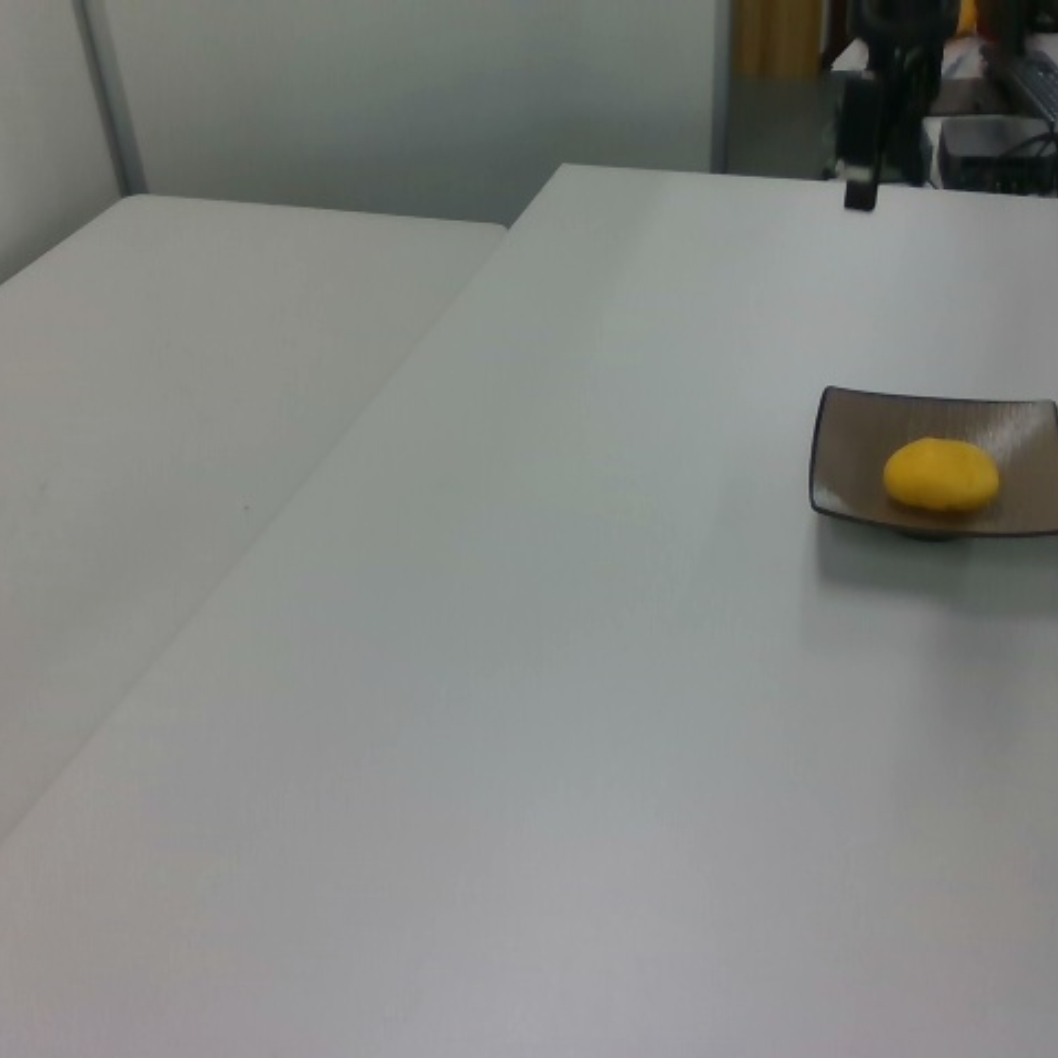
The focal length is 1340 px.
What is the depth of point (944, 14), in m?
0.903
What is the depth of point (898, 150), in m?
1.033
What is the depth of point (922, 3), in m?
0.894
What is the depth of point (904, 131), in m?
1.023
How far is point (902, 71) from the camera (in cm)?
93.4
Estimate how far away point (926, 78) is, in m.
0.960
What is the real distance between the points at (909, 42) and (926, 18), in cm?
1.8
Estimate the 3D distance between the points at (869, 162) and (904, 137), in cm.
12.1
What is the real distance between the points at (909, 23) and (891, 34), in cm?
1.3
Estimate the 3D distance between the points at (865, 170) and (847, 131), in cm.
3.6
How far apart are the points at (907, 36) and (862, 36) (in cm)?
3.1
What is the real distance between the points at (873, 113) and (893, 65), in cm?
4.1
